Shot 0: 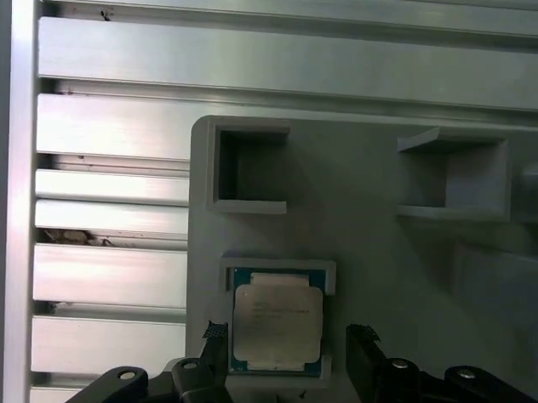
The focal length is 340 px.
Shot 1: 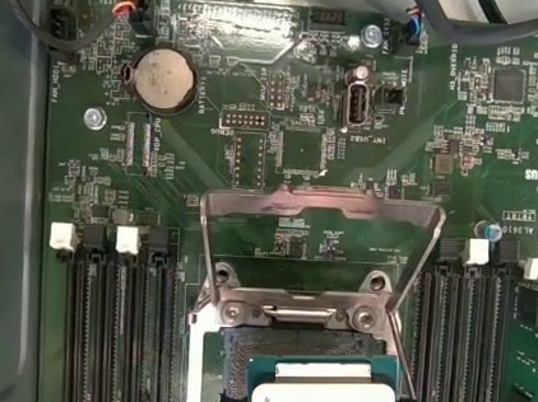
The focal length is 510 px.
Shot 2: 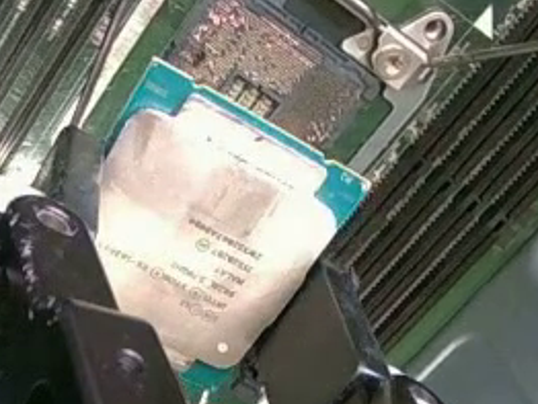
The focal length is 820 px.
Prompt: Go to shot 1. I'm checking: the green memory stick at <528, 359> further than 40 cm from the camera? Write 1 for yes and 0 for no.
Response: 0

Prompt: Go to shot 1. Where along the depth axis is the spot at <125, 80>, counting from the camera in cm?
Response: Roughly 17.3 cm

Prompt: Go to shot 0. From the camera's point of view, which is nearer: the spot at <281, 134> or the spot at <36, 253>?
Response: The spot at <281, 134>

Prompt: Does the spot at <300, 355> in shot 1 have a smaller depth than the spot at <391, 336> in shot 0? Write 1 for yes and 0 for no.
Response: 1

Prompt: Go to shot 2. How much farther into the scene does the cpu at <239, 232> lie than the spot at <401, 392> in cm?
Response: Roughly 2.2 cm

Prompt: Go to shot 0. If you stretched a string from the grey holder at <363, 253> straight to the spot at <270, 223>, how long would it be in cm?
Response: Roughly 5.1 cm

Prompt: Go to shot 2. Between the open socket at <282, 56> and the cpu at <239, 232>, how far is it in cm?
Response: Roughly 8.2 cm

